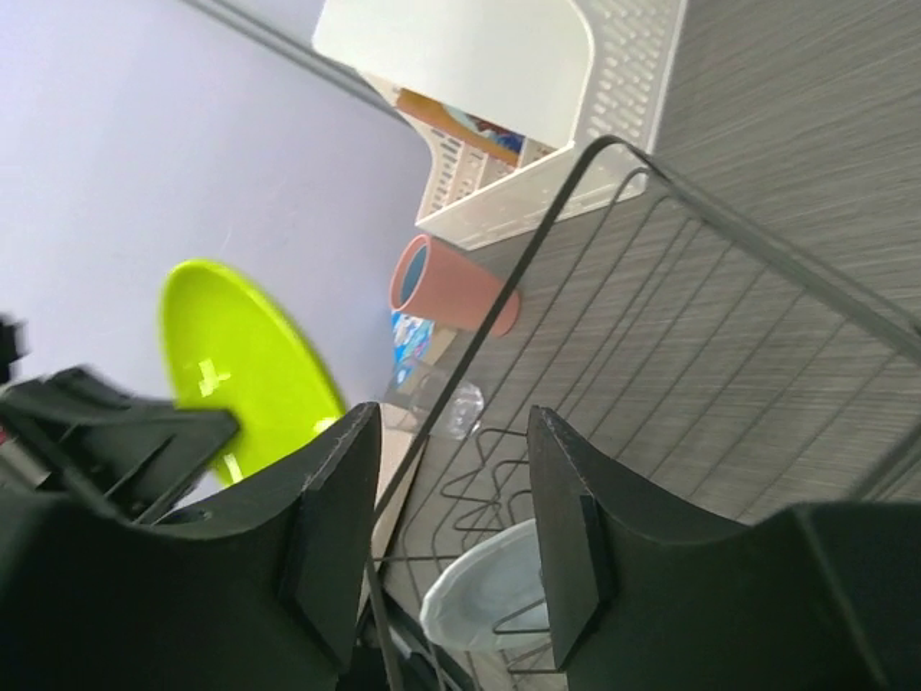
Prompt: Lateral offset direction of the white plate near [494, 582] relative to the TCP: left or right?
Response: Right

Prompt: From the tips of the fingers, how far forward along the approach axis is the lime-green round plastic plate near [235, 353]?
Response: About 8.7 cm

Prompt: Looking at this frame, should the TCP go left to align with the rack near [717, 359]?
Response: No

